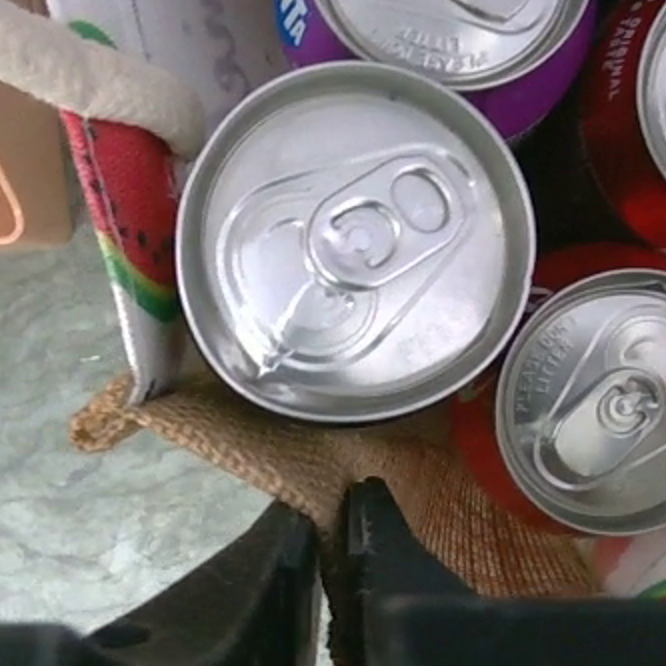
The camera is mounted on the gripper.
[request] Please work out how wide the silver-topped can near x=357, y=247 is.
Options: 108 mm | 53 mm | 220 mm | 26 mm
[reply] 53 mm
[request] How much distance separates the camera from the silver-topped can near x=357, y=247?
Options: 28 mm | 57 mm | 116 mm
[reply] 116 mm
